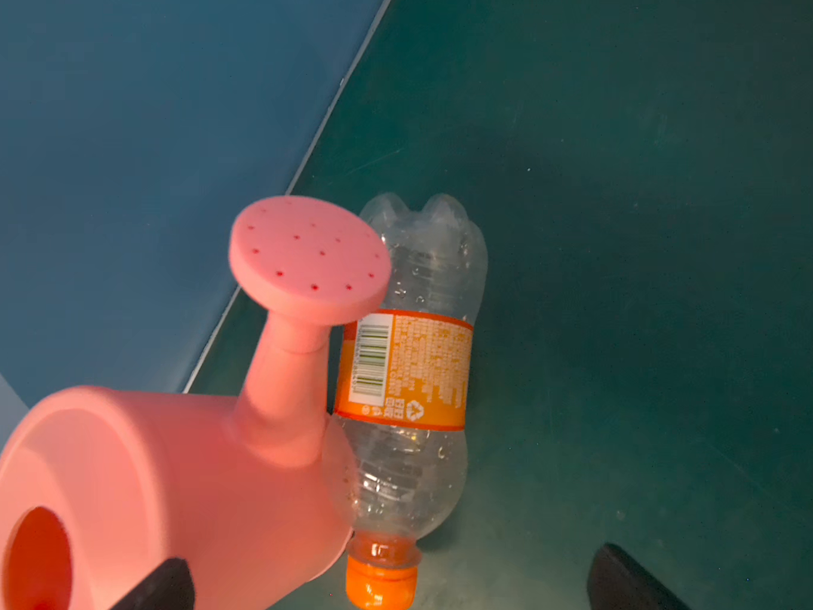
- offset from gripper axis to the pink watering can at (133, 480): 0.07 m to the left, 0.00 m up
- approach-axis distance from the jaw tips to the pink watering can at (133, 480): 0.02 m
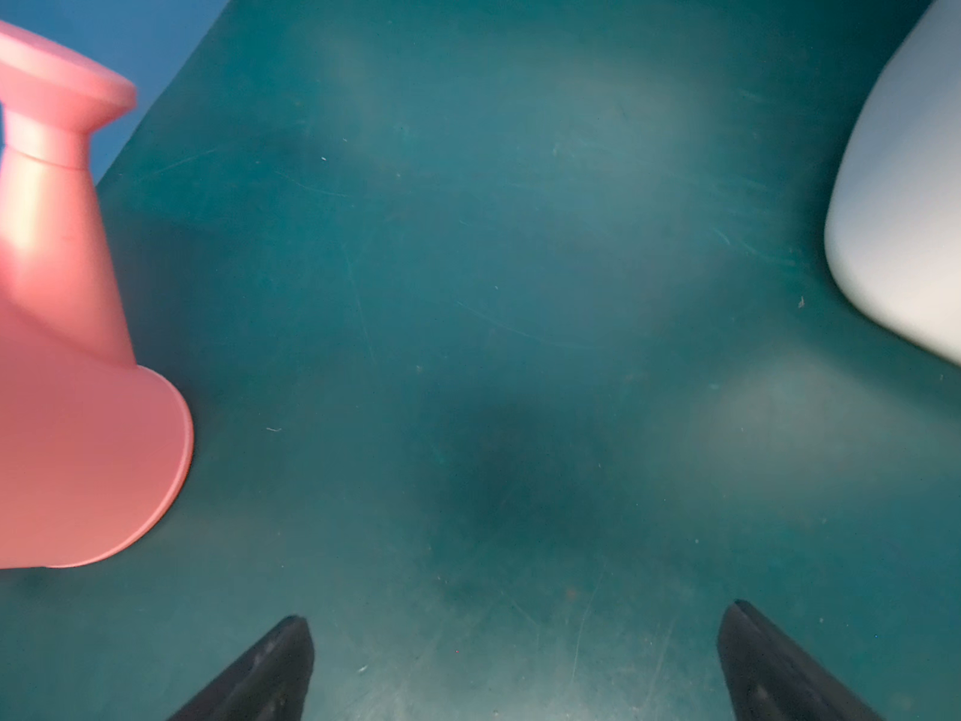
- offset from gripper axis to the pink watering can at (66, 429): 0.16 m to the left, 0.01 m up
- approach-axis distance from the jaw tips to the pink watering can at (66, 429): 0.07 m
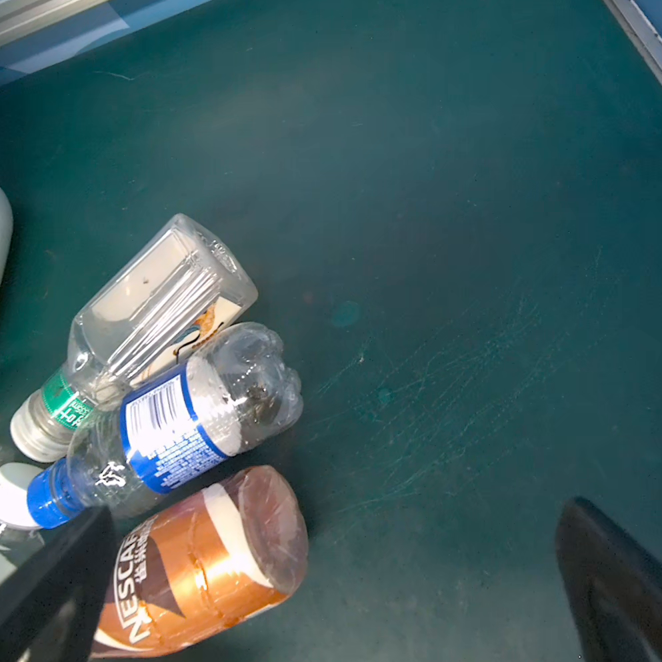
- approach-axis distance from the jaw tips to the blue-capped bottle at (224, 401): 0.11 m
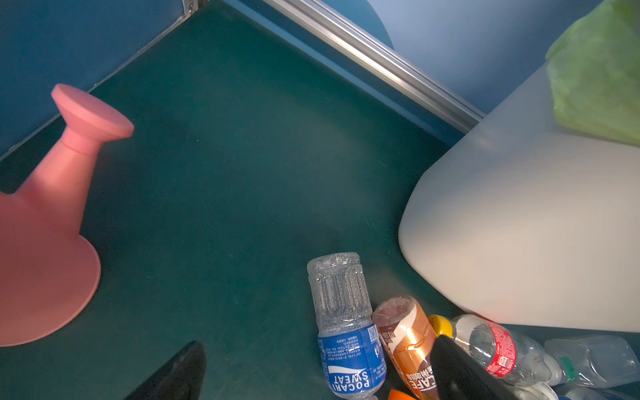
- approach-axis distance from the jaw tips to the pink watering can at (50, 261): 0.07 m
